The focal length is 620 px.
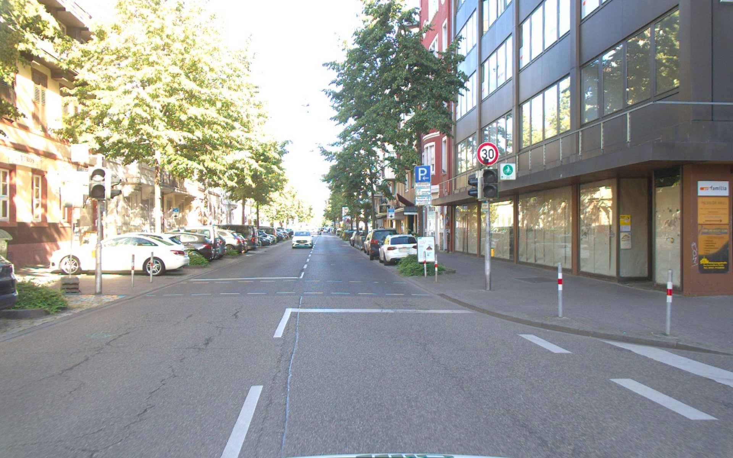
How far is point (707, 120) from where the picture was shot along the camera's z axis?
13.2 metres

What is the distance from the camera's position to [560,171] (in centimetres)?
1735

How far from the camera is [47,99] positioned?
1046 inches

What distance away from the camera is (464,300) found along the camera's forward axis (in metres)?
14.2

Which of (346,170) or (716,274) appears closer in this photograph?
(716,274)

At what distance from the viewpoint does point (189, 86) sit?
24.2 m

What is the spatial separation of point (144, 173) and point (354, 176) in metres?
15.8

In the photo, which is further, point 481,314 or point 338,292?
point 338,292

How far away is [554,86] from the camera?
21644mm

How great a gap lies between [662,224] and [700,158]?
96.9 inches

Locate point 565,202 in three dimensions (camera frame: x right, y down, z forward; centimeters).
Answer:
(644, -73, 2052)

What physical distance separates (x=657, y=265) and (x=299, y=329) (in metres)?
9.43

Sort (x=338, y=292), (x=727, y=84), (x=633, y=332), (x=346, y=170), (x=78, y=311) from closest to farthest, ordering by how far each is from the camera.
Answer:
(x=633, y=332) → (x=78, y=311) → (x=727, y=84) → (x=338, y=292) → (x=346, y=170)

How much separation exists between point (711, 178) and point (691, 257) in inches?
66.3

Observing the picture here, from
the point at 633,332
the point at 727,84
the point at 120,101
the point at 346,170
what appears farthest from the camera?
the point at 346,170

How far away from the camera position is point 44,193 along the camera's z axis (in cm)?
2658

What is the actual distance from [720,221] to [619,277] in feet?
12.0

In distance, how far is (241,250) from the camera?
38974 millimetres

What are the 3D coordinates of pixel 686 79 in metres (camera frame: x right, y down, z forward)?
(6.84, -3.03, 13.41)

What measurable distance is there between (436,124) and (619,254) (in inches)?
337

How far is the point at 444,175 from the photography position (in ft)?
131

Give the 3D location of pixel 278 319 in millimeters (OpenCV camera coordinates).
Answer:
(-1700, 1617, 11080)

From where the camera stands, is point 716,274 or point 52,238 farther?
point 52,238
